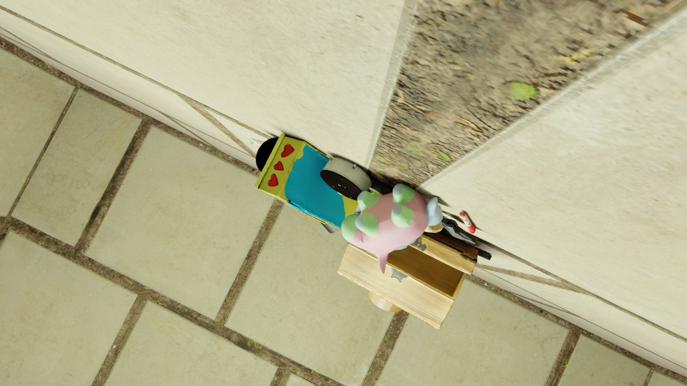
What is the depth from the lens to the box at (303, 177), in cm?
98.5
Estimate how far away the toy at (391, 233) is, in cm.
88.8
